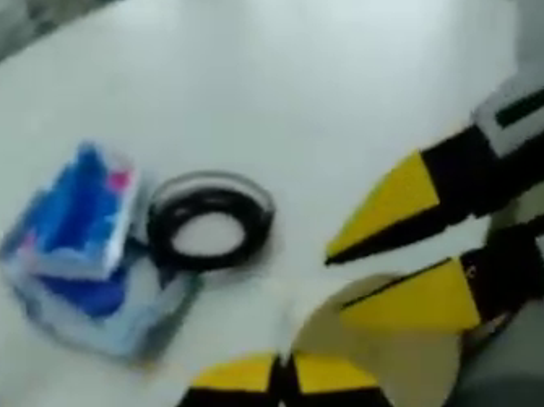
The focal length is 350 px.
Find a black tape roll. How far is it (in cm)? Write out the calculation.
Location: (179, 200)
Opposite edges: (146, 222), (272, 222)
Size in pixels = 272 - 146 = 126 px
Real size: about 11.0 cm
Depth = focal length * real size / size in pixels = 350 * 11.0 / 126 = 30.6 cm
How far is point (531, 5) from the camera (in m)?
1.347
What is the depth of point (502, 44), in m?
0.662
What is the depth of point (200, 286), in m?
0.273
